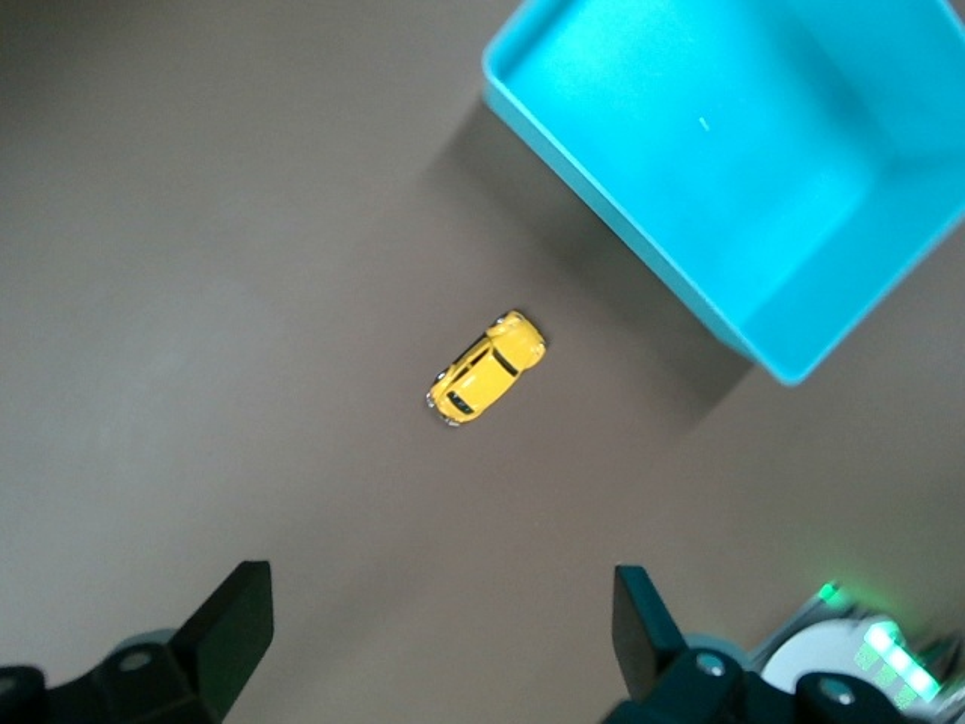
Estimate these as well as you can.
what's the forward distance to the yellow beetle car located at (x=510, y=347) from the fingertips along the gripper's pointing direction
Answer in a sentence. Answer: In the gripper's forward direction, the gap from the tips to the yellow beetle car located at (x=510, y=347) measures 315mm.
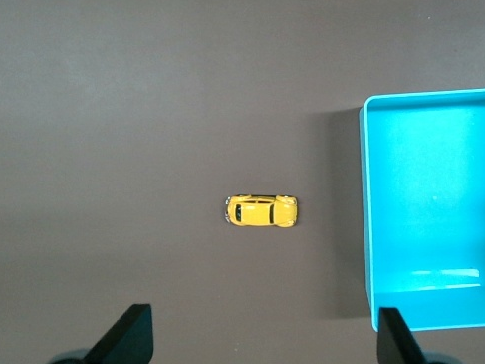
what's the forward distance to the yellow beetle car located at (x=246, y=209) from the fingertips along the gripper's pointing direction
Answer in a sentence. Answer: In the gripper's forward direction, the gap from the tips to the yellow beetle car located at (x=246, y=209) measures 403mm.
